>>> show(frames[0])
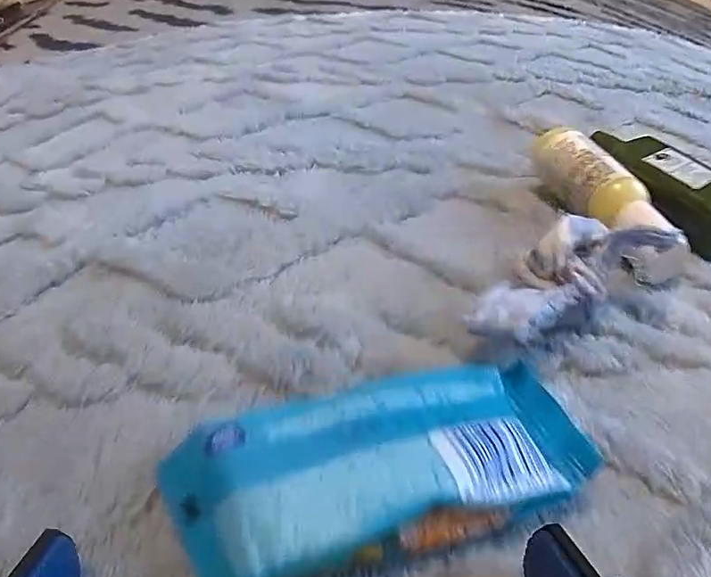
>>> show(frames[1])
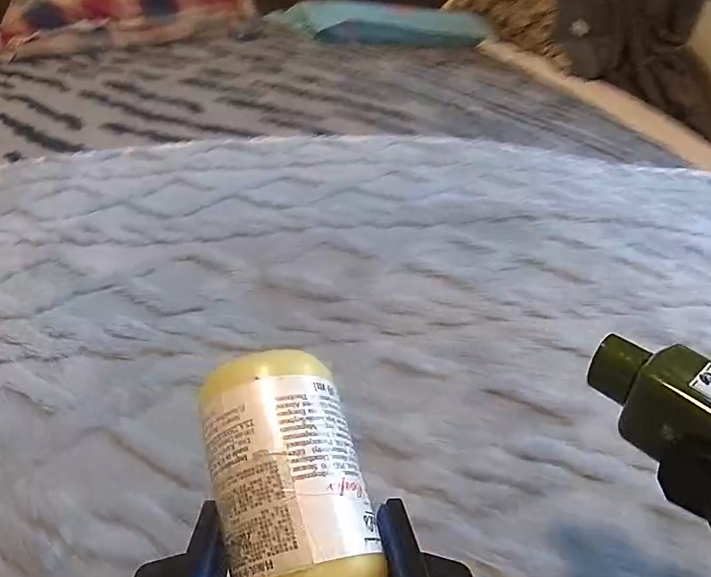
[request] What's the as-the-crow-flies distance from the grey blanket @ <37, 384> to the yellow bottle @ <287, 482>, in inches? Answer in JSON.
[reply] {"value_in": 8}
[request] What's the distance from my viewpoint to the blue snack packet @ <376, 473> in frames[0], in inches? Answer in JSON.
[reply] {"value_in": 4}
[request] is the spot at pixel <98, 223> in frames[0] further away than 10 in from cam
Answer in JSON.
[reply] {"value": false}
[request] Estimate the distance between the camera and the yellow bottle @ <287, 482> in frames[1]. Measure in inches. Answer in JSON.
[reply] {"value_in": 4}
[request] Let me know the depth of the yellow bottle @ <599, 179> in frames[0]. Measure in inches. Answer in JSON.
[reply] {"value_in": 8}
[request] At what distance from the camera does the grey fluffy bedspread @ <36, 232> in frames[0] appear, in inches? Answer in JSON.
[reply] {"value_in": 8}
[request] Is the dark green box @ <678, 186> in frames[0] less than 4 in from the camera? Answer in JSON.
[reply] {"value": false}
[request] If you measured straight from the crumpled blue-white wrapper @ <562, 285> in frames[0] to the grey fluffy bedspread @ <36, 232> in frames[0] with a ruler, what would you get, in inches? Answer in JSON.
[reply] {"value_in": 8}
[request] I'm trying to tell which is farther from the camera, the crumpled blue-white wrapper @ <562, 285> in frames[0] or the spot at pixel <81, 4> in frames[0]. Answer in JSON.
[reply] {"value": "spot at pixel <81, 4> in frames[0]"}
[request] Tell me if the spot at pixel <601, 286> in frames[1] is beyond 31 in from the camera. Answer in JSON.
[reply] {"value": false}
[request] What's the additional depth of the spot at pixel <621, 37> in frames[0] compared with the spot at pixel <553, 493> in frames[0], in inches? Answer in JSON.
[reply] {"value_in": 14}
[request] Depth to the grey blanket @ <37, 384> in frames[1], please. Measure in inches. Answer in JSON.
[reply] {"value_in": 9}
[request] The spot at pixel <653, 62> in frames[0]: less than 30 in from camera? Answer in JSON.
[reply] {"value": true}
